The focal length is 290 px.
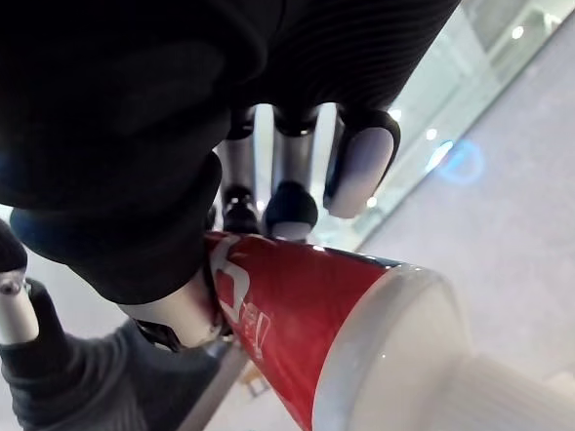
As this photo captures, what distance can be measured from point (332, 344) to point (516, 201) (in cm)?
43.4

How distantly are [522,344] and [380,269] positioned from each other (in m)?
0.423

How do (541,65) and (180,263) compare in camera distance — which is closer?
(180,263)

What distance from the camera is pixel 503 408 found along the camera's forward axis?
0.078 metres

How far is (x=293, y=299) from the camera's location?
0.069m

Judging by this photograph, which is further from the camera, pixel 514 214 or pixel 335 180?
pixel 514 214

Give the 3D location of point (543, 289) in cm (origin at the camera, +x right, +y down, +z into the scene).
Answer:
(32.2, 9.3, 36.6)

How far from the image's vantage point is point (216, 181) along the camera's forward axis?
0.073 metres

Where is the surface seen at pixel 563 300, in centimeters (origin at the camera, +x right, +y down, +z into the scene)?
(33.7, 10.4, 35.3)

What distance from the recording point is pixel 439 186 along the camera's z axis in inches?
17.50

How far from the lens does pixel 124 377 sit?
0.185 m

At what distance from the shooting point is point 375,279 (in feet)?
0.207

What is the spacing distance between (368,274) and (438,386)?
1.17 inches

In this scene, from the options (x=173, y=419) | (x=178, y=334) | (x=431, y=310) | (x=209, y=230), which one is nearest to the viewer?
(x=431, y=310)

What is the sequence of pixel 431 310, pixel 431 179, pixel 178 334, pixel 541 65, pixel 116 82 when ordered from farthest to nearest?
pixel 431 179 → pixel 541 65 → pixel 178 334 → pixel 431 310 → pixel 116 82

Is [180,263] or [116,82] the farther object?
[180,263]

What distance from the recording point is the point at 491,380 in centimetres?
7.8

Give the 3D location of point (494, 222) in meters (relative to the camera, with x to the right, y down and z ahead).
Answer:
(0.280, 0.010, 0.400)

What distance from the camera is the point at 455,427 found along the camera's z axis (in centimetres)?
6.5

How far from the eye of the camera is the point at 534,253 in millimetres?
372

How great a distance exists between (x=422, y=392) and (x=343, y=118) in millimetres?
73
